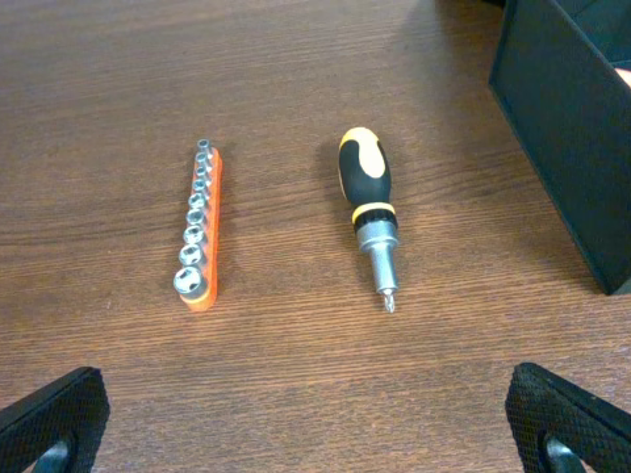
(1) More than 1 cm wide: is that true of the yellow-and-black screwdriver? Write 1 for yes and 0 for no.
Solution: 1
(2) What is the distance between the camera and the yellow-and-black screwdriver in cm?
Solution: 24.8 cm.
